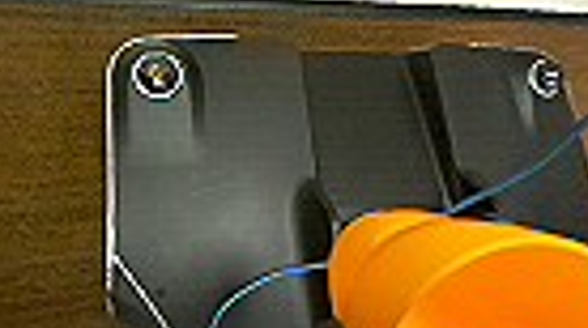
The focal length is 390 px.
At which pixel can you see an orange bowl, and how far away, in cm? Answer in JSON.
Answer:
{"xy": [483, 296], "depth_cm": 17.3}

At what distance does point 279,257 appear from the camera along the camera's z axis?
415mm

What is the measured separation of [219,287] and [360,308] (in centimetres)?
28.0

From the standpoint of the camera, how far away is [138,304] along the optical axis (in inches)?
14.86

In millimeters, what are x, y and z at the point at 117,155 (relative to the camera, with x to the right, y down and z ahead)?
(-187, -9, 401)

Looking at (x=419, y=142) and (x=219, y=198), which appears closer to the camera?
(x=219, y=198)

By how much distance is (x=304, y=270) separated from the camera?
0.413 metres

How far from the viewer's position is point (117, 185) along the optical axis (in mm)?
395

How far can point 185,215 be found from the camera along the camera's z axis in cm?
40.5

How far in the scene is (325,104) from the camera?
527mm

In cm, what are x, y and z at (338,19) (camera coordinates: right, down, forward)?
(8.9, -29.0, 78.4)

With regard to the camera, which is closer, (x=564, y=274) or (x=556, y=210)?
(x=564, y=274)

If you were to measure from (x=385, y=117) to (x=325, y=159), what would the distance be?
4.50 inches

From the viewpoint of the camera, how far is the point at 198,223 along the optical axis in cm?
40.6

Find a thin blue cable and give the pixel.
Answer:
(274, 274)

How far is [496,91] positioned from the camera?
56.6 cm

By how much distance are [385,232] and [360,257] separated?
1.5 centimetres

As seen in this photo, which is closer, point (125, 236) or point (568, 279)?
point (568, 279)

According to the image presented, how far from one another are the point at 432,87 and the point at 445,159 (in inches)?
4.06
